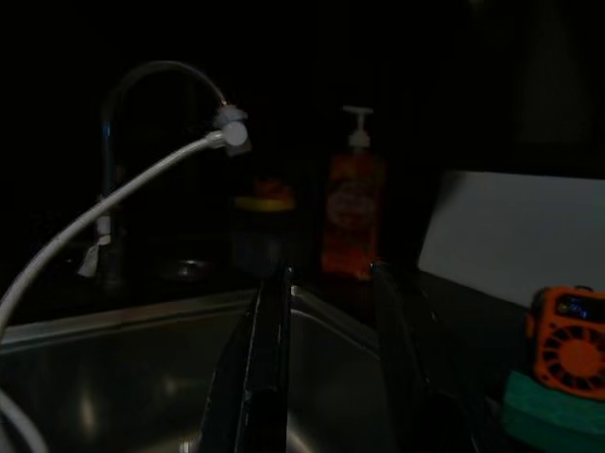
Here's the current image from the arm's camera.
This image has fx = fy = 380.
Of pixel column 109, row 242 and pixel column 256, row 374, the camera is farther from pixel column 109, row 242.
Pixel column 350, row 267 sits 63.2 centimetres from the camera.
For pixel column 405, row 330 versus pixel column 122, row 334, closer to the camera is pixel column 405, row 330.
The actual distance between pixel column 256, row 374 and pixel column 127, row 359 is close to 50.4 centimetres.
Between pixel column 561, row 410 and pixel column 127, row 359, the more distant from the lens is pixel column 127, row 359.
